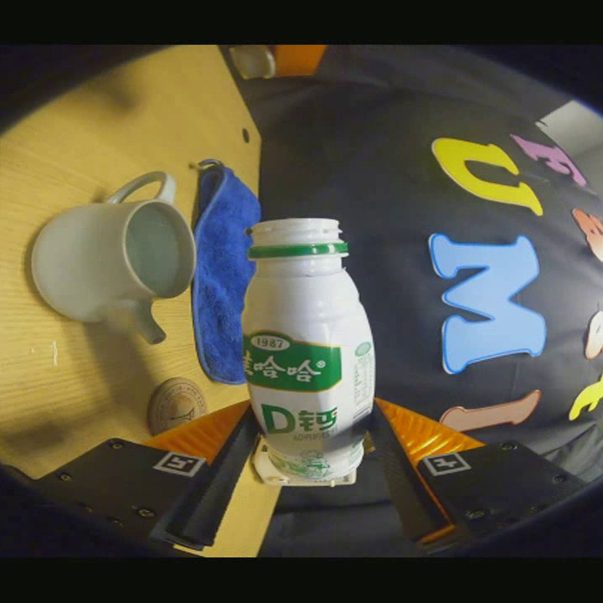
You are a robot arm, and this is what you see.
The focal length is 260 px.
[request] Imagine someone sliding the blue towel at (215,298) over to the bottle. Right or left, in the image?
[reply] right
[request] Is the bottle too wide to fit between the fingers when they open to 3 cm? Write 1 for yes and 0 for no.
[reply] 1
[request] Suppose the bottle doesn't move. Would the blue towel at (215,298) have to travel farther from the camera or closer to the camera to reach it?
[reply] closer
